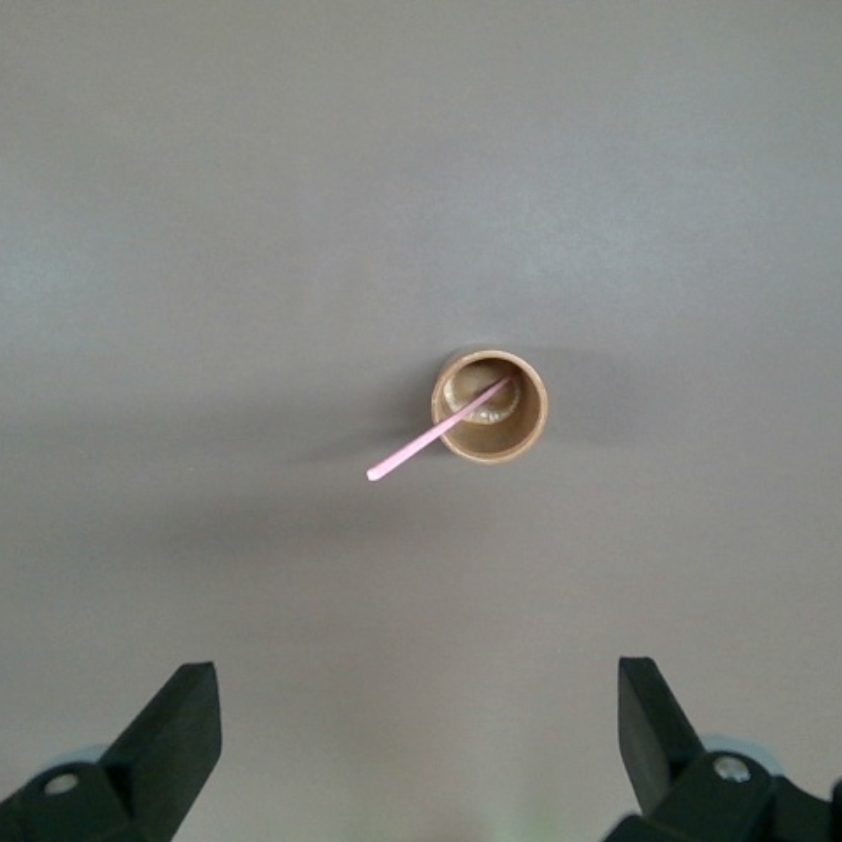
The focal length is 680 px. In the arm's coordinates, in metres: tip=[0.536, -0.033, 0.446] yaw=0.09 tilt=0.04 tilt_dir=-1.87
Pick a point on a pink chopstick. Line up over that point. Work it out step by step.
Pink chopstick: pixel (449, 421)
Spot straight below the gripper: (450, 440)
Offset right in the picture ≈ -0.001 m
Offset up in the picture ≈ 0.012 m
Picture right, in the arm's axes = (cos(yaw), sin(yaw)) = (cos(0.09), sin(0.09)) = (0.996, 0.090)
Picture up, in the arm's axes = (-sin(yaw), cos(yaw)) = (-0.090, 0.996)
Move = offset right · picture right + offset up · picture up = -0.001 · (0.996, 0.090) + 0.012 · (-0.090, 0.996) = (-0.002, 0.012) m
New position = tip + move = (0.536, -0.033) + (-0.002, 0.012) = (0.534, -0.021) m
Distance to move = √((-0.002)² + 0.012²) = 0.012 m
Lined up to begin with (within 0.02 m)? 0.012 < 0.02, so yes
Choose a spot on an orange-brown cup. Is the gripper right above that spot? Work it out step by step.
Orange-brown cup: pixel (504, 428)
Spot straight below the gripper: (450, 440)
Offset right in the picture ≈ 0.041 m
Offset up in the picture ≈ -0.005 m
Picture right, in the arm's axes = (cos(yaw), sin(yaw)) = (cos(0.09), sin(0.09)) = (0.996, 0.090)
Picture up, in the arm's axes = (-sin(yaw), cos(yaw)) = (-0.090, 0.996)
Move = offset right · picture right + offset up · picture up = 0.041 · (0.996, 0.090) + (-0.005) · (-0.090, 0.996) = (0.041, -0.001) m
New position = tip + move = (0.536, -0.033) + (0.041, -0.001) = (0.577, -0.034) m
Distance to move = √(0.041² + (-0.001)²) = 0.041 m
Lined up (within 0.02 m)? 0.041 ≥ 0.02, so no
